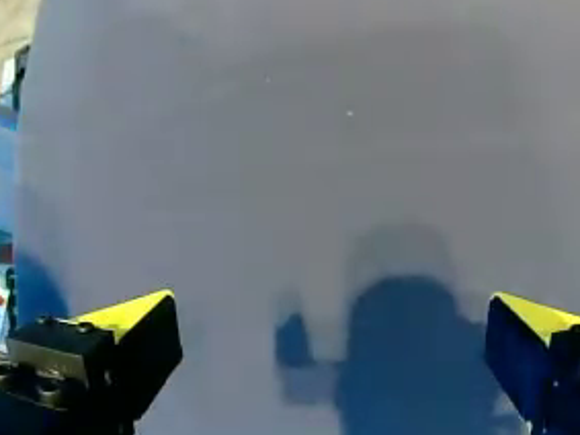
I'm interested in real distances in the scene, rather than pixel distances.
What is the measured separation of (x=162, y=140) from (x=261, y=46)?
3.92 inches

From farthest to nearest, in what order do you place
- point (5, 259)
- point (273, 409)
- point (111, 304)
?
1. point (5, 259)
2. point (111, 304)
3. point (273, 409)

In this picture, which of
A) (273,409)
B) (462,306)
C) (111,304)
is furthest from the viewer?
(111,304)

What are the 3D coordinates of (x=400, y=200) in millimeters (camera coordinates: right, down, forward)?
(67, -10, 257)

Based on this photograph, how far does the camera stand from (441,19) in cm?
26.1

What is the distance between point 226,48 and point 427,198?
0.589 feet

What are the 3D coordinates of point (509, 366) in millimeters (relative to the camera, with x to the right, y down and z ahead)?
(58, 43, 102)

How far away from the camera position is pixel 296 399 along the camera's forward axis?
26.0 centimetres

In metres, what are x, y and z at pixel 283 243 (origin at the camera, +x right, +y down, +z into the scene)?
(-0.004, 0.016, 0.273)

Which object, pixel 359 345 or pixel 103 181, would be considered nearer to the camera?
pixel 359 345

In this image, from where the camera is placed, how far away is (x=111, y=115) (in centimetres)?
31.9

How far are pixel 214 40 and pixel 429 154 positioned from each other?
7.10 inches

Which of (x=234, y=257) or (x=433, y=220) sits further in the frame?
(x=234, y=257)

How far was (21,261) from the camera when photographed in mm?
329

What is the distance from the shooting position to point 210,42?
0.995ft

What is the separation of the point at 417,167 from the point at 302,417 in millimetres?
176

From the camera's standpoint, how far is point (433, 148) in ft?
0.835

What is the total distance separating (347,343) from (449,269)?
0.250 feet

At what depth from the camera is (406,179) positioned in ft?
0.843

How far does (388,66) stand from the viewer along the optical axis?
0.267m

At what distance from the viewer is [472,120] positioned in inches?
9.82

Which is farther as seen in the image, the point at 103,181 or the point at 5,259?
the point at 5,259

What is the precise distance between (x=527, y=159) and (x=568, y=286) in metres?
0.085
